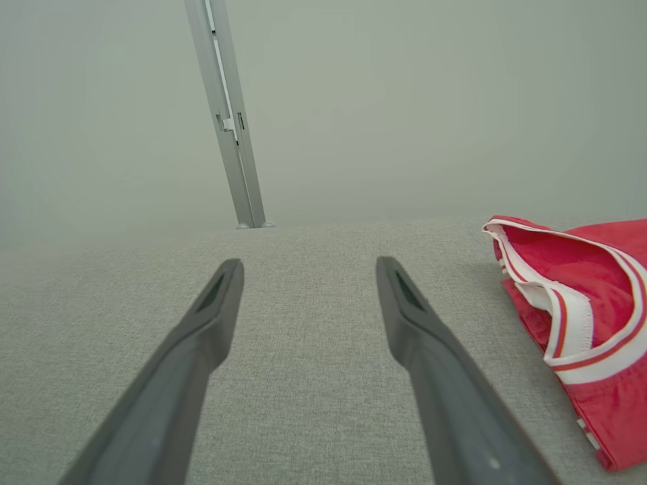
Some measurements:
How far from the camera would you say the spot at <588, 155> is, in centimeters?
Answer: Maybe 70.7 cm.
How far from the camera would you say the spot at <350, 47> is, in centimeters?
Answer: Maybe 64.4 cm.
How far from the camera would you say the spot at <50, 465> is, in centimeters?
Answer: Maybe 20.3 cm.
How far from the camera would you say the spot at <26, 425> is, in centimeters?
Answer: Maybe 22.8 cm.
How far from the camera would you say the spot at <191, 289> is, in centimeters?
Answer: Maybe 35.8 cm.
How far from the camera would you say the spot at <70, 273> is, in centimeters?
Answer: Maybe 42.0 cm.
Range to the spot at <10, 122>, in centimeters?
Answer: The depth is 75.6 cm.
Could you tell me how far apart the spot at <70, 273> and the spot at <26, 425> really are, in centimeters?
Answer: approx 24.5 cm
